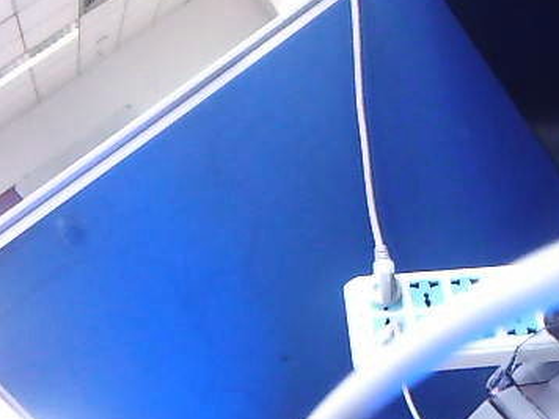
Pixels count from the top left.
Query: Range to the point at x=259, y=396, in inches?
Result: 27.7 in
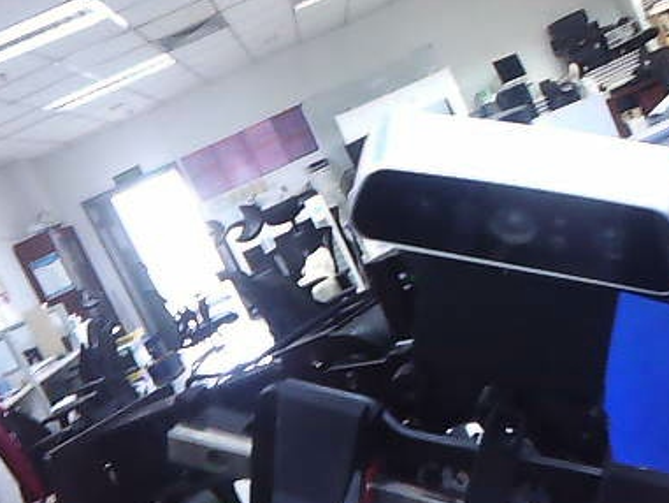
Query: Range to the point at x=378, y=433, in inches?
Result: 8.1 in
